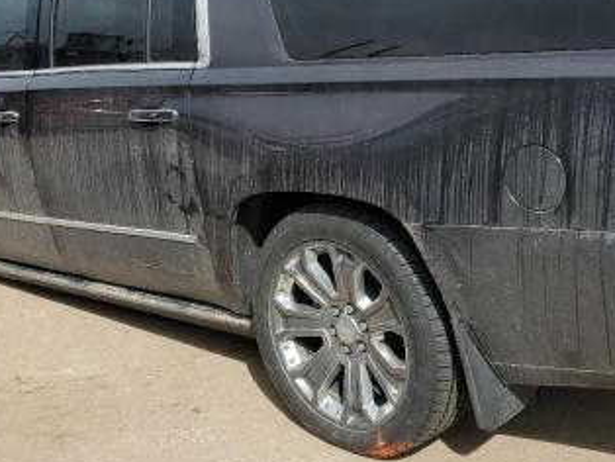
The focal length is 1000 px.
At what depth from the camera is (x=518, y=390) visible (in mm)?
3004

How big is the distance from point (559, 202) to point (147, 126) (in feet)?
5.58

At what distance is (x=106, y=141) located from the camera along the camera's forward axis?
3927 millimetres

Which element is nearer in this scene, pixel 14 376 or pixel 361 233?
pixel 361 233

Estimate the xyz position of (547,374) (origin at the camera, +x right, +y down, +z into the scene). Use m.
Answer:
(0.68, 0.41, 2.82)

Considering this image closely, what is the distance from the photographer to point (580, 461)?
3.24 m

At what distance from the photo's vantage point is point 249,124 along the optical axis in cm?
332

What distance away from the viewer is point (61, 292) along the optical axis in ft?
16.8

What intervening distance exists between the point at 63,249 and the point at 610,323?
8.41ft

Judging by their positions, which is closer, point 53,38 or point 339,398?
point 339,398

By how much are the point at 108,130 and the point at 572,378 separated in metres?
2.04

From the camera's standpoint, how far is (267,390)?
393cm

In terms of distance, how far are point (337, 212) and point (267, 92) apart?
0.46 m

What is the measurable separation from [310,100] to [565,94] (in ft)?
2.92

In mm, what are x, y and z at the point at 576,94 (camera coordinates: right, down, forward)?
(690, -348, 2510)

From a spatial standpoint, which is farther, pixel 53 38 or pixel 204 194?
pixel 53 38

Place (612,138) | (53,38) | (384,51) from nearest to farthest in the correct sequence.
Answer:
(612,138) < (384,51) < (53,38)

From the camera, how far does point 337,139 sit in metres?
3.05

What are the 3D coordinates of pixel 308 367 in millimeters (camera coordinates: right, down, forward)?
(6, 460, 3452)

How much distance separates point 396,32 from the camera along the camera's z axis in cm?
294

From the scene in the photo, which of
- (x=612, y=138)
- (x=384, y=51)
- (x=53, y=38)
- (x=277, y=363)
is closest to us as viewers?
(x=612, y=138)

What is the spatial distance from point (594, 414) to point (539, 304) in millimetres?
1004

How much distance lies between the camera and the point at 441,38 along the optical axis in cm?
282
